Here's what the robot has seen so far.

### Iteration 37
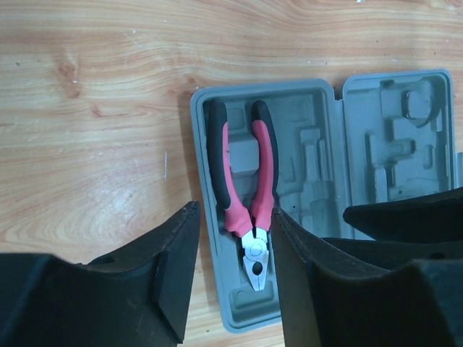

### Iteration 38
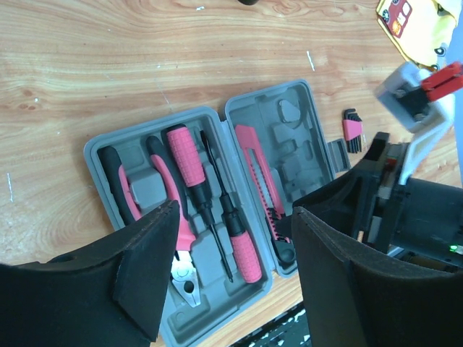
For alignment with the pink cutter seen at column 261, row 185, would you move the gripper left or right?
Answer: Relative to my fingers, the pink cutter seen at column 261, row 185 is on my right.
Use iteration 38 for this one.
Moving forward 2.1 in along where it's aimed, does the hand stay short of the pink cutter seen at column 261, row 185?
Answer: Yes.
